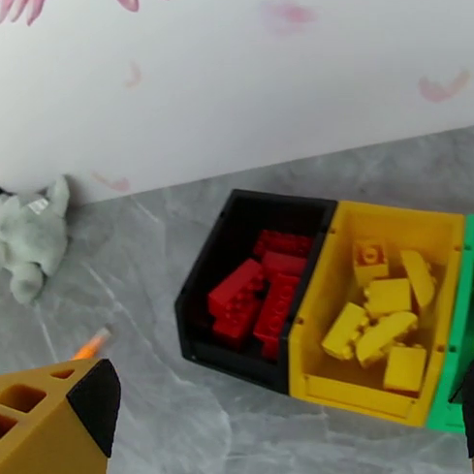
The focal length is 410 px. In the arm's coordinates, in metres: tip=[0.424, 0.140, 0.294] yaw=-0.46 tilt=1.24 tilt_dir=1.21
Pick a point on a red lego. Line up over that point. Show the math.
Red lego: at (237, 288)
Spot straight below the gripper: (382, 454)
Error right in the picture ~ -0.118 m
Error up in the picture ~ 0.164 m
Picture right, in the arm's axes = (cos(yaw), sin(yaw)) = (cos(-0.46), sin(-0.46)) = (0.896, -0.444)
Picture up, in the arm's axes = (-sin(yaw), cos(yaw)) = (0.444, 0.896)
Move = error right * picture right + error up * picture up = -0.118 * (0.896, -0.444) + 0.164 * (0.444, 0.896) = (-0.033, 0.199) m
Target = tip + move = (0.424, 0.140) + (-0.033, 0.199) = (0.391, 0.339) m
Distance to move = sqrt((-0.033)**2 + 0.199**2) = 0.202 m
Lined up before moving (within 0.02 m)? 0.202 >= 0.02, so no
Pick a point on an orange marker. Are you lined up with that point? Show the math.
Orange marker: at (91, 347)
Spot straight below the gripper: (382, 454)
Error right in the picture ~ -0.332 m
Error up in the picture ~ 0.123 m
Picture right, in the arm's axes = (cos(yaw), sin(yaw)) = (cos(-0.46), sin(-0.46)) = (0.896, -0.444)
Picture up, in the arm's axes = (-sin(yaw), cos(yaw)) = (0.444, 0.896)
Move = error right * picture right + error up * picture up = -0.332 * (0.896, -0.444) + 0.123 * (0.444, 0.896) = (-0.243, 0.258) m
Target = tip + move = (0.424, 0.140) + (-0.243, 0.258) = (0.181, 0.398) m
Distance to move = sqrt((-0.243)**2 + 0.258**2) = 0.354 m
Lined up (within 0.02 m)? 0.354 >= 0.02, so no
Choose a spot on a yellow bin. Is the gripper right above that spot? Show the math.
Yellow bin: at (344, 391)
Spot straight below the gripper: (382, 454)
Error right in the picture ~ -0.024 m
Error up in the picture ~ 0.057 m
Picture right, in the arm's axes = (cos(yaw), sin(yaw)) = (cos(-0.46), sin(-0.46)) = (0.896, -0.444)
Picture up, in the arm's axes = (-sin(yaw), cos(yaw)) = (0.444, 0.896)
Move = error right * picture right + error up * picture up = -0.024 * (0.896, -0.444) + 0.057 * (0.444, 0.896) = (0.004, 0.062) m
Target = tip + move = (0.424, 0.140) + (0.004, 0.062) = (0.428, 0.202) m
Distance to move = sqrt(0.004**2 + 0.062**2) = 0.062 m
Lined up (within 0.02 m)? 0.062 >= 0.02, so no
